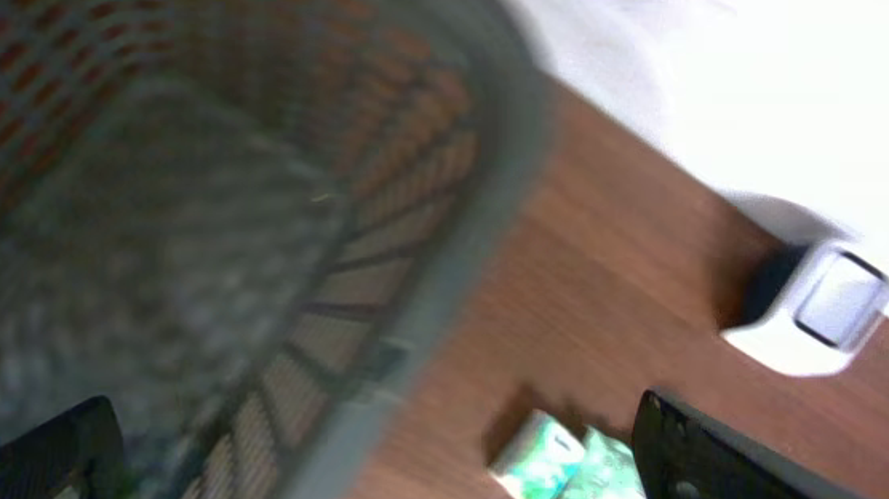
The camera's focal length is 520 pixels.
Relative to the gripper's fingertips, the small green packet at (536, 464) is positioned 13.5 cm to the right, 30.3 cm down and 24.9 cm forward.
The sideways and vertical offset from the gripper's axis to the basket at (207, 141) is 14.7 cm to the left and 4.6 cm down.
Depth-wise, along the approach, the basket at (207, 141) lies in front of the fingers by 35.7 cm.
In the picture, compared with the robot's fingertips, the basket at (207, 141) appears higher.
